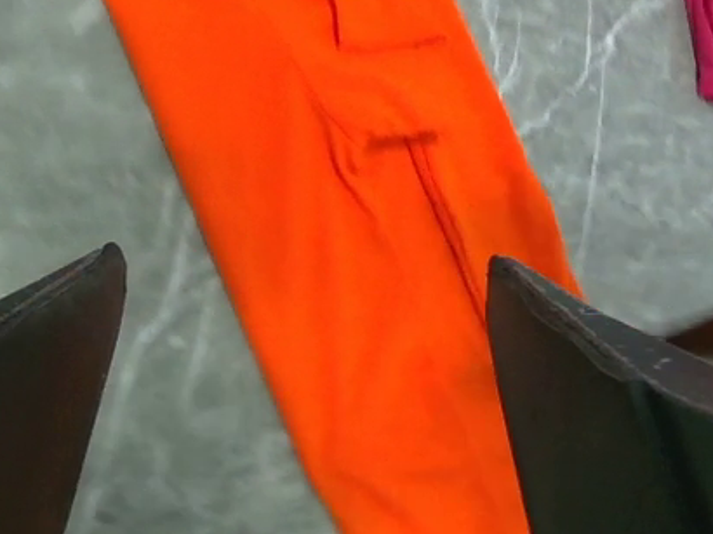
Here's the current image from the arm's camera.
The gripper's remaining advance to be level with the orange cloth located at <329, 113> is 185 mm.
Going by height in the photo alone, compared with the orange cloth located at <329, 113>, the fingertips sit lower.
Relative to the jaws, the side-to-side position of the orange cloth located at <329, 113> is 3 mm right.
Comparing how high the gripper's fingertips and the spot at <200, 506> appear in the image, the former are higher.
